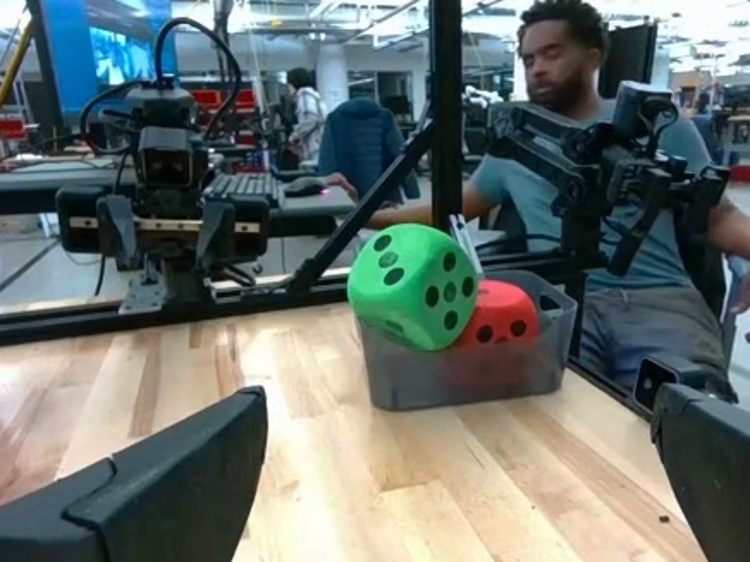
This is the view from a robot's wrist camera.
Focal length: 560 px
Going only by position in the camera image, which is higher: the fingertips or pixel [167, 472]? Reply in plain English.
In the camera image, the fingertips appear higher than pixel [167, 472].
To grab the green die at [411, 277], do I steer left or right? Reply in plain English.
The green die at [411, 277] is positioned to the gripper's left.
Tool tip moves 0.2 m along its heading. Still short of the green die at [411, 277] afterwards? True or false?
True.
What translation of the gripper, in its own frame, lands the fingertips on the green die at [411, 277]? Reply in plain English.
The TCP reaches the green die at [411, 277] after a tool-frame translation of 0.013 m to the left, 0.064 m down and 0.307 m forward.
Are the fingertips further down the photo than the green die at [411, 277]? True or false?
True.
